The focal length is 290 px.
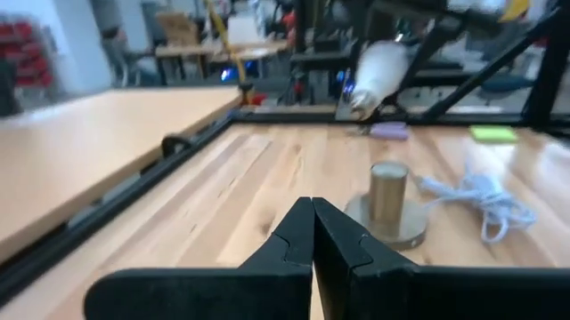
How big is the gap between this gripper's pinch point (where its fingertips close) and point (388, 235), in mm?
240

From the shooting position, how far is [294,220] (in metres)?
0.082

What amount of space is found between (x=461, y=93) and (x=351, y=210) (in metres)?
0.475

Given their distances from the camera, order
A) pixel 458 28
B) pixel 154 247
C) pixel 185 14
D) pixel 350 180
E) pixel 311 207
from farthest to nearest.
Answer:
1. pixel 185 14
2. pixel 350 180
3. pixel 154 247
4. pixel 458 28
5. pixel 311 207

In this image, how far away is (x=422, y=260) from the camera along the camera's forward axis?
0.302m

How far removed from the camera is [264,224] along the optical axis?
1.231 feet

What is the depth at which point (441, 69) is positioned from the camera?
3.602ft

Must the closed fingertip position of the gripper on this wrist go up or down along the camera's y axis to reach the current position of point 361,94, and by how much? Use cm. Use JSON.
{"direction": "up", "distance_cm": 9.0}

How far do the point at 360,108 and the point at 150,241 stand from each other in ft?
0.965

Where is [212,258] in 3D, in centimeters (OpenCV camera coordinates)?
(-8.4, 10.7, 32.3)

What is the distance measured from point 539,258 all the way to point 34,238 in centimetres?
60.0

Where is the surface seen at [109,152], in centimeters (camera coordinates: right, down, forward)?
(-37.7, -2.2, 60.9)

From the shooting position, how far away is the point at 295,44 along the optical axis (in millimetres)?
1152

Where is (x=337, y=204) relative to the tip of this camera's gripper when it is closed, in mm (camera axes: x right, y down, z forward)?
(61, 40, 301)

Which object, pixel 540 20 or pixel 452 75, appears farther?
pixel 452 75

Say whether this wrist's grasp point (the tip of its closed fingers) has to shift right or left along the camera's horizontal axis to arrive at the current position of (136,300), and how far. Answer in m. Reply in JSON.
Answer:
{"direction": "left", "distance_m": 0.029}

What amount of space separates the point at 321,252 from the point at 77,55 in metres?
6.377

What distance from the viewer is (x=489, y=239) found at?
0.316m

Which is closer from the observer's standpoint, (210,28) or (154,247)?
(154,247)

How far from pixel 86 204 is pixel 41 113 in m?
0.835

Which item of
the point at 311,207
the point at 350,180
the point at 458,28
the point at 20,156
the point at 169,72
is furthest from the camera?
the point at 169,72

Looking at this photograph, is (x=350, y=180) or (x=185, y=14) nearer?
(x=350, y=180)

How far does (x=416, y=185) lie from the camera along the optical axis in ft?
1.454

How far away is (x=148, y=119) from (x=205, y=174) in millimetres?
437

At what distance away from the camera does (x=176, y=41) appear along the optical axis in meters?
2.513

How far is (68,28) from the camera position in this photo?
4791mm

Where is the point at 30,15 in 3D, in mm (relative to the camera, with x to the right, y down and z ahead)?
(-4050, -2326, 4520)
